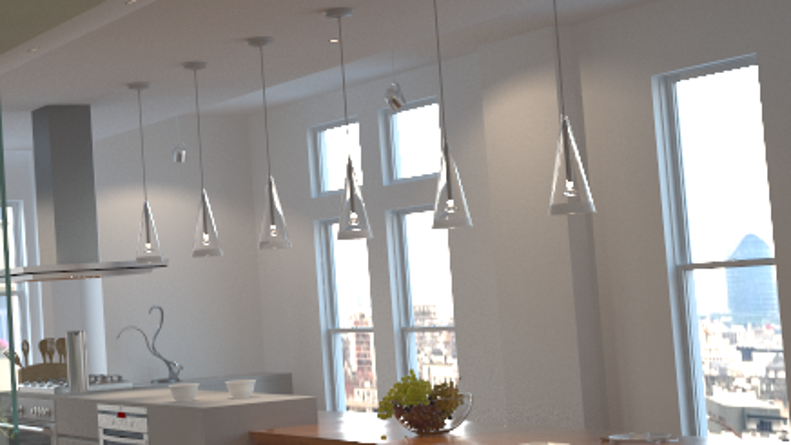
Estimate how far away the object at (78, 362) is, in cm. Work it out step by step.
Edge pixels: (74, 330), (79, 394)
Real size ≈ 36.4 cm
Size in pixels = √((79 − 74)² + (394 − 330)²) = 64 px
Focal length ≈ 1610 px
Depth = focal length × real size / size in pixels = 1610 × 36.4 / 64 = 915.7 cm
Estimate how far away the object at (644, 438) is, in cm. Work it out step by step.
Edge pixels: (605, 437), (673, 437)
Real size ≈ 24.8 cm
Size in pixels = 673 − 605 = 68 px
Depth = focal length × real size / size in pixels = 1610 × 24.8 / 68 = 587.2 cm
